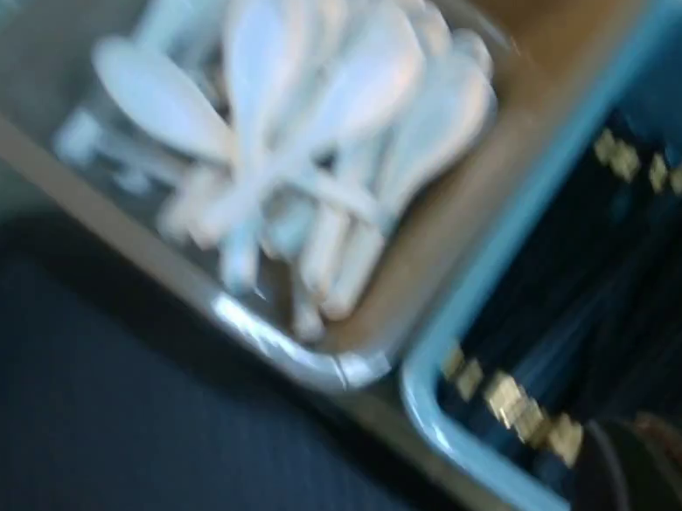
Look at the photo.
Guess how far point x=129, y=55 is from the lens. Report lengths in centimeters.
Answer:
35.9 cm
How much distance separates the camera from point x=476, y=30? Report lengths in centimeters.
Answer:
46.3 cm
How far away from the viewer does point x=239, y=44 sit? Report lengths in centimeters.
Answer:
37.5 cm
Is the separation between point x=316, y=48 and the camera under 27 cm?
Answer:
no
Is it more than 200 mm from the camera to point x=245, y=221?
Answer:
yes
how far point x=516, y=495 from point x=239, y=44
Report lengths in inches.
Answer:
9.5 in
